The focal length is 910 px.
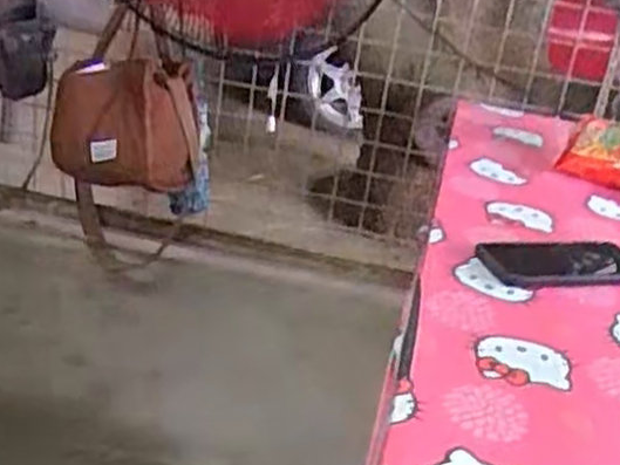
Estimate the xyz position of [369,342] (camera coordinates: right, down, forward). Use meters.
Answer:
(0.110, 0.203, 1.666)

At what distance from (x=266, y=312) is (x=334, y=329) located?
0.428ft

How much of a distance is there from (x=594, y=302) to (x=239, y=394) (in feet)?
3.315

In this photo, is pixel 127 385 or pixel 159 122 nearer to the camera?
pixel 159 122

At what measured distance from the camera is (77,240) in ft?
5.525

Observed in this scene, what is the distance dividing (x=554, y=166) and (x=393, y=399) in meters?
0.621

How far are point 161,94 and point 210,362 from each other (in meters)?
0.581

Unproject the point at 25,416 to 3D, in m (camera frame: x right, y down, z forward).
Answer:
(-0.579, 0.374, 1.837)

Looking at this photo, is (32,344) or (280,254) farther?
(32,344)

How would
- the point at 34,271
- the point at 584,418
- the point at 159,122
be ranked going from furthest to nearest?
1. the point at 34,271
2. the point at 159,122
3. the point at 584,418

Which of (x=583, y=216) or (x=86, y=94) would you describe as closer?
(x=583, y=216)

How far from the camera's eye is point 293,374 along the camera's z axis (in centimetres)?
172.5

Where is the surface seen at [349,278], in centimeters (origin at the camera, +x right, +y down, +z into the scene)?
(7.1, 8.2, 161.7)

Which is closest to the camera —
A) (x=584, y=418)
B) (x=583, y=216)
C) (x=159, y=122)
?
(x=584, y=418)

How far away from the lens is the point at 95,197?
5.417 ft

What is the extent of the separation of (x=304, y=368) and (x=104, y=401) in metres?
0.419

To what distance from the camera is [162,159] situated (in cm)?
139.2

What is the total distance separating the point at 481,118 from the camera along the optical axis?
54.56 inches

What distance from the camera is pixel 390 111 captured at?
153.3 cm

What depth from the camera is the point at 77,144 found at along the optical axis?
4.837ft

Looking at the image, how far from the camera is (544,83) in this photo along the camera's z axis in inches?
59.11

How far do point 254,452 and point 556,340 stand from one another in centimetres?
109.4

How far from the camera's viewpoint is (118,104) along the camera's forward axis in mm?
1407
